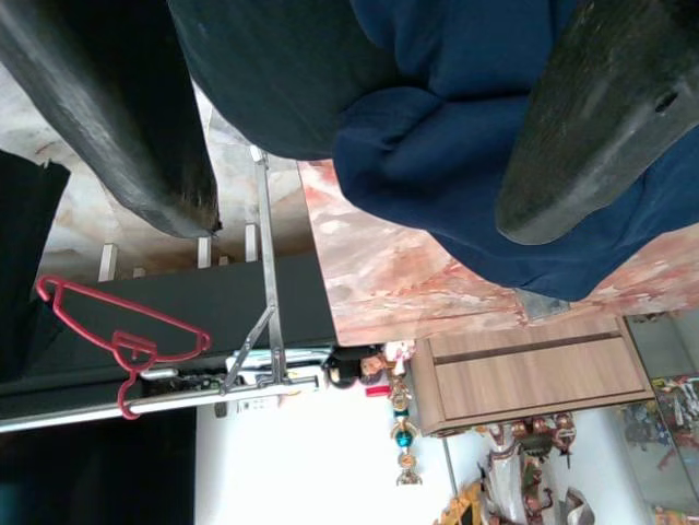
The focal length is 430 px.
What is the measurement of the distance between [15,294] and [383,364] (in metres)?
1.148

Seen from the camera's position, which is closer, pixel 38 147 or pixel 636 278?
pixel 636 278

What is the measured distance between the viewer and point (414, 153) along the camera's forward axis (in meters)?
0.165

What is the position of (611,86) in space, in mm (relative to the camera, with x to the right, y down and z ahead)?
(36, -25, 60)

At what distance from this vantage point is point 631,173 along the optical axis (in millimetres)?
67

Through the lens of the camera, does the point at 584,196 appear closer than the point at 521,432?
Yes

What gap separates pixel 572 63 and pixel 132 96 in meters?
0.066

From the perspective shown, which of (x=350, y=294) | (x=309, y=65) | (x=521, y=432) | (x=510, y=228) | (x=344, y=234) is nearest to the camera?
(x=510, y=228)

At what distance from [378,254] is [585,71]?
37.9 cm

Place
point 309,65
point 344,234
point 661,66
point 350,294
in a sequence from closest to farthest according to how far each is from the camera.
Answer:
point 661,66
point 309,65
point 344,234
point 350,294

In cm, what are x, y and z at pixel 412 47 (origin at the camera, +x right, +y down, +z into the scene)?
(2.1, -7.4, 14.6)

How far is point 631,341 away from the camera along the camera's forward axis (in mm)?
1226

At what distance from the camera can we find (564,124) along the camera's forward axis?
0.071 meters

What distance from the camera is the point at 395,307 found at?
0.622 metres

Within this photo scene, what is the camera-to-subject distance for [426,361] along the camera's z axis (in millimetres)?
1290

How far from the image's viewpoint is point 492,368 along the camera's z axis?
4.035 ft

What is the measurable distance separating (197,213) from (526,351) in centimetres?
129.6

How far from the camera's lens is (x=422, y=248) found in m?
0.441

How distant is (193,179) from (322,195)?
0.247 metres

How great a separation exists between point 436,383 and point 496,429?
35.0 cm

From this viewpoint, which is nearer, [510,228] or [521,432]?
[510,228]

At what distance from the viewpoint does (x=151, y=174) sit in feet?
0.223

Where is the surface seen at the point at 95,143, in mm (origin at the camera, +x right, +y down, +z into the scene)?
(-35, -17, 61)
